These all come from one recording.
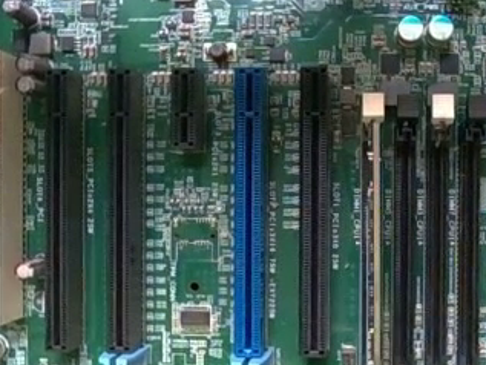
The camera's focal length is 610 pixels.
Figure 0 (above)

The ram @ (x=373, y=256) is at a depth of 7 in.
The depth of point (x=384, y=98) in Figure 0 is 7 in.
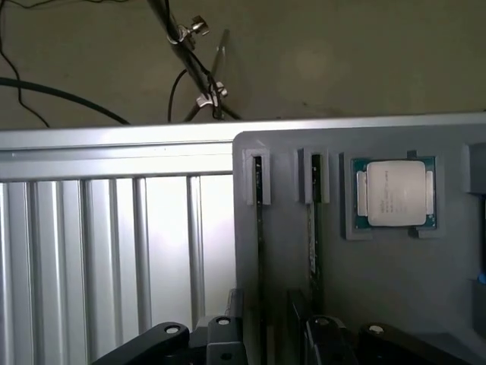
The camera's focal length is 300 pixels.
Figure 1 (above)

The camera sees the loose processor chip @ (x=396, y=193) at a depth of 8 in.
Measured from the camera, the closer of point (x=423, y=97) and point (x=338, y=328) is point (x=338, y=328).
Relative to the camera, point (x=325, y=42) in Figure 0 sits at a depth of 8 in.
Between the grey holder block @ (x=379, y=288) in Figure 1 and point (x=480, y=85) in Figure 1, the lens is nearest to the grey holder block @ (x=379, y=288) in Figure 1.
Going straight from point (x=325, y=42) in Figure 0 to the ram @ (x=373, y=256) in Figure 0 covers 3 in.
